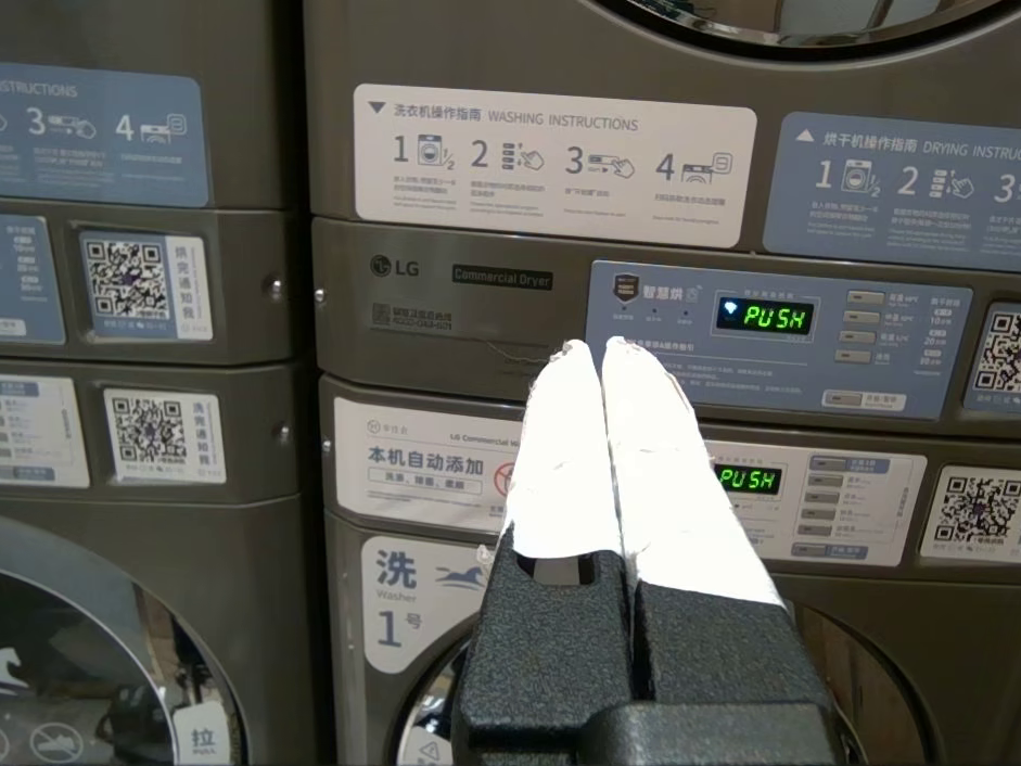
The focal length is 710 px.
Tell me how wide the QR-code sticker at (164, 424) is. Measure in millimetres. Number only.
97
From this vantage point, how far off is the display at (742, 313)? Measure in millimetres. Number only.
528
